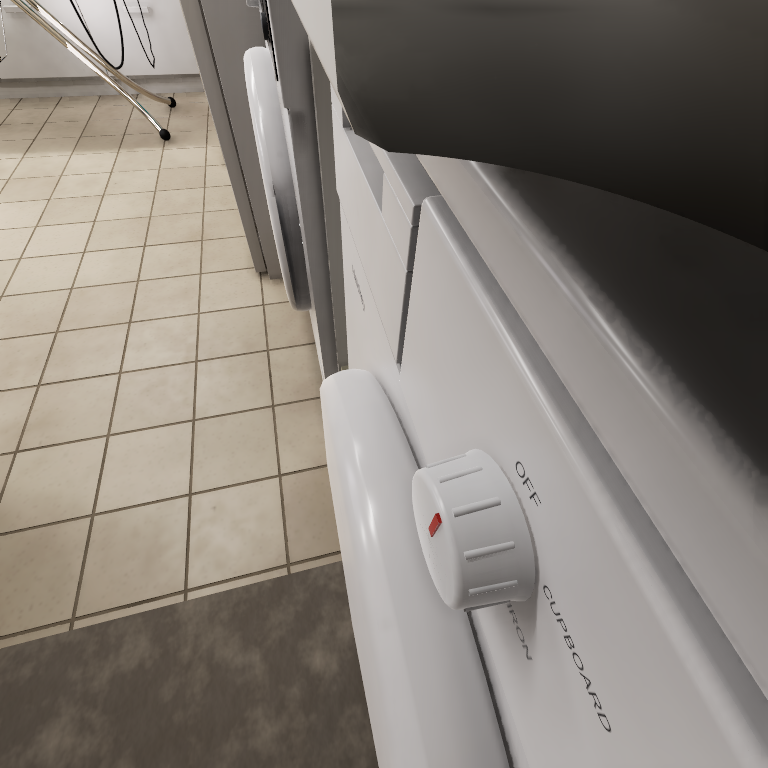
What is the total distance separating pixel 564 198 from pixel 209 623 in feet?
3.012

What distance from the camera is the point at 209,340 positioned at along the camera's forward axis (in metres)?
1.175

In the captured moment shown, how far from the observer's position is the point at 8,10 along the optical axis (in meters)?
1.890

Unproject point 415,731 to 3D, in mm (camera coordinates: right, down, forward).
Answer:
(12, 131, 143)

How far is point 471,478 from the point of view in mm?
98

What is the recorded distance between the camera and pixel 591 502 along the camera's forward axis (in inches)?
2.65

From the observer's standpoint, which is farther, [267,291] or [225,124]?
[267,291]

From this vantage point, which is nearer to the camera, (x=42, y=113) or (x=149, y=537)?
(x=149, y=537)

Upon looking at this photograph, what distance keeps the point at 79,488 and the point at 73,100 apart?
8.450 feet

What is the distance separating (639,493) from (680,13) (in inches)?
2.42

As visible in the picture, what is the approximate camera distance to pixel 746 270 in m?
0.072

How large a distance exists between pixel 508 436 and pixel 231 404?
1.051m

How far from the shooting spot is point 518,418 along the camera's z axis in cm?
8.7

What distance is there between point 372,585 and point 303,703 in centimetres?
71.8

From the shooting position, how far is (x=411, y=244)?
0.144 metres

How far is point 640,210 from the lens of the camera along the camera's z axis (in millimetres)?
84

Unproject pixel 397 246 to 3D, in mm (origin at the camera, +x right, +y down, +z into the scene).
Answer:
(6, -58, 161)

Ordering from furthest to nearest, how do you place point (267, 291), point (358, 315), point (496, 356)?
point (267, 291), point (358, 315), point (496, 356)

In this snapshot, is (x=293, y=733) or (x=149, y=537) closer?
(x=293, y=733)

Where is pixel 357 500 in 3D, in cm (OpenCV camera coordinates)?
(-1.3, 5.9, 19.2)

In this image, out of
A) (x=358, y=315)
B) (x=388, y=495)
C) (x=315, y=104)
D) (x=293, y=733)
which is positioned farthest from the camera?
(x=293, y=733)

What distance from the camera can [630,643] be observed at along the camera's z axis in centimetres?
6.4

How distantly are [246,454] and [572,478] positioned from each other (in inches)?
38.51
